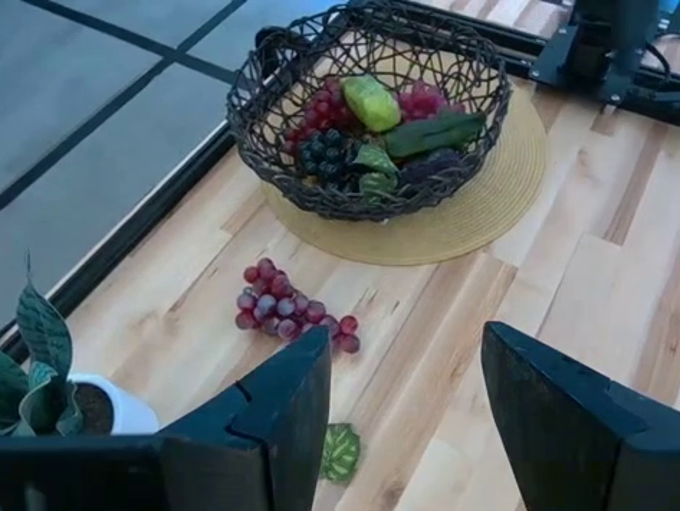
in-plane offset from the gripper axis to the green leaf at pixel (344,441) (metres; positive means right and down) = (-0.027, 0.233)
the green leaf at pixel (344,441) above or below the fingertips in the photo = below
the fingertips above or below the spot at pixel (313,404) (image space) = above
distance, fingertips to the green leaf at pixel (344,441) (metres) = 0.334
